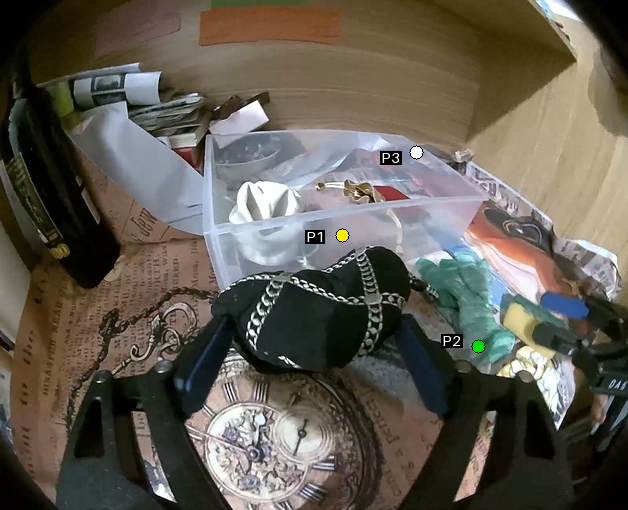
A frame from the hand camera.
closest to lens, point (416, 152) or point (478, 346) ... point (478, 346)
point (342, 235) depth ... 0.157 metres
